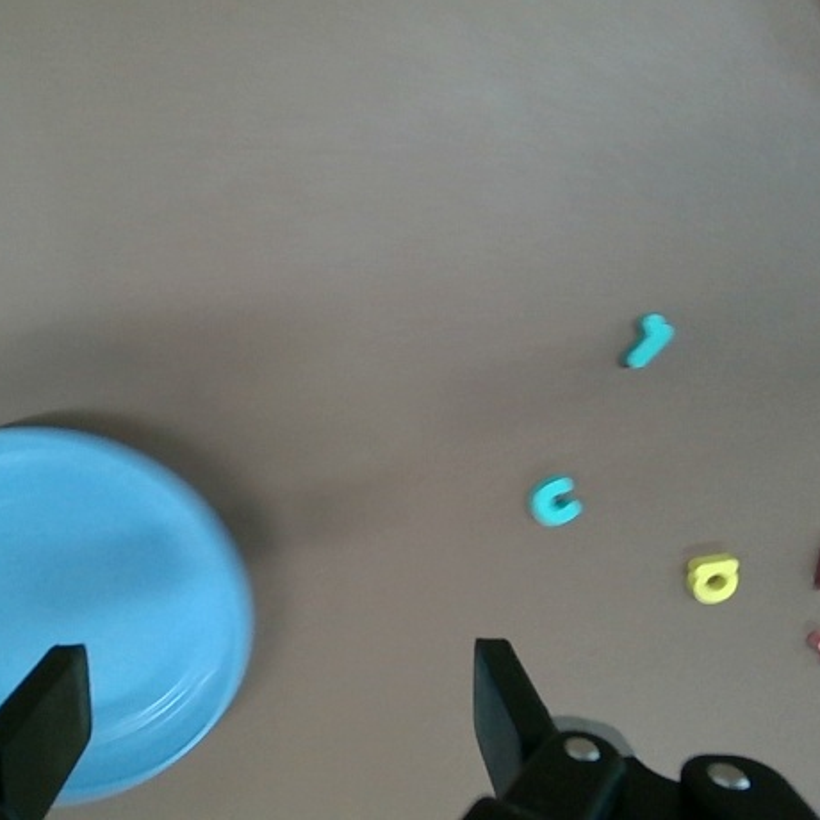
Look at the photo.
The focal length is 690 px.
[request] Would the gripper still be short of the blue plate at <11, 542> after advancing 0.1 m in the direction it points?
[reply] Yes.
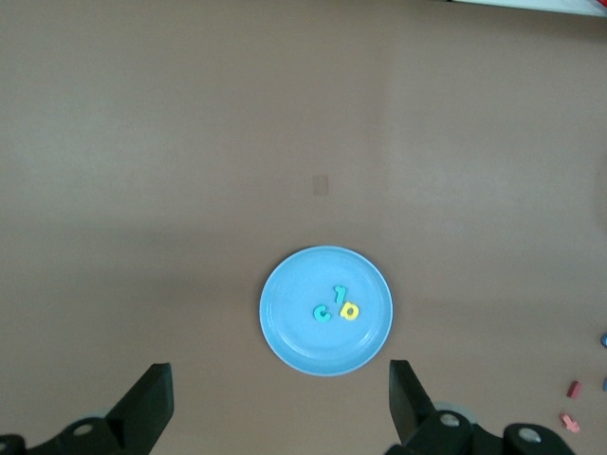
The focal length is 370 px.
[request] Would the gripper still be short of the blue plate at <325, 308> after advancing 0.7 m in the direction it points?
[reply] No.
